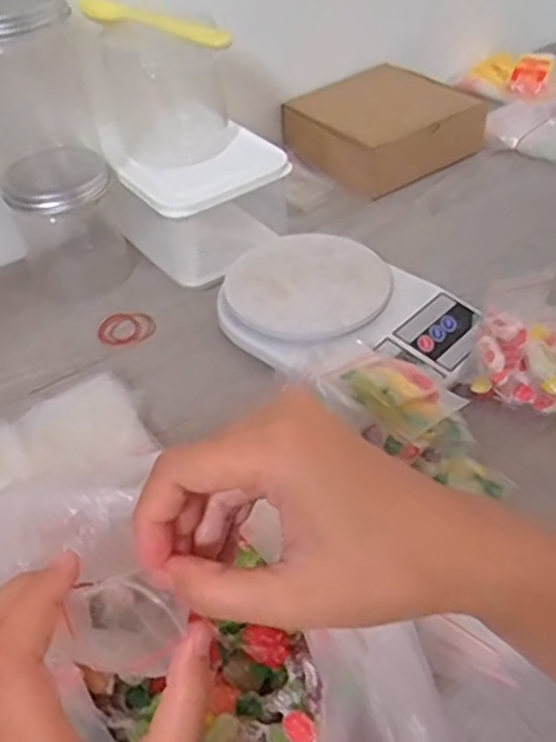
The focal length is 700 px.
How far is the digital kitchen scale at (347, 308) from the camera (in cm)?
55.1
